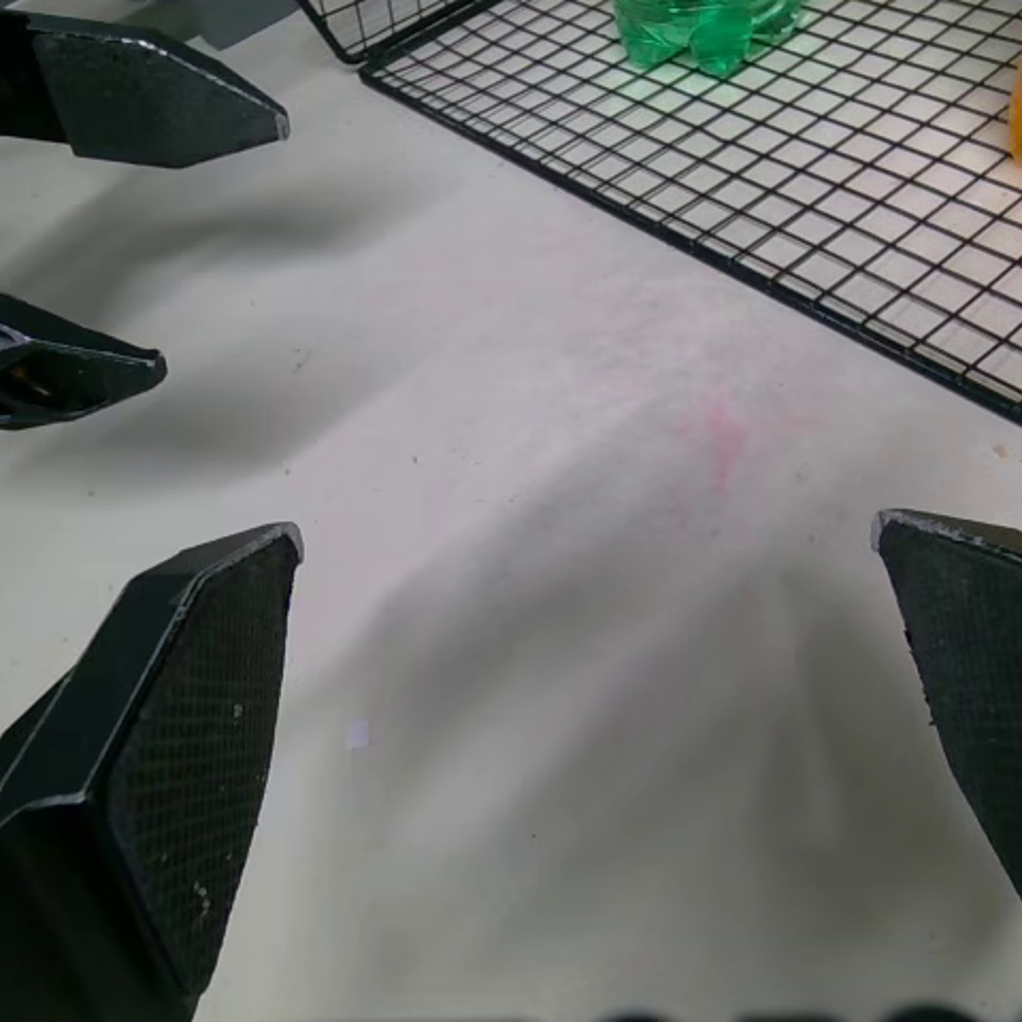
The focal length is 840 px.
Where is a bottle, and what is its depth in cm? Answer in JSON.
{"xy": [722, 33], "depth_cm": 24.9}
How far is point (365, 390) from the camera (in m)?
0.204
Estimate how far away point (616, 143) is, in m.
0.248
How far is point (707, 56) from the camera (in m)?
0.254
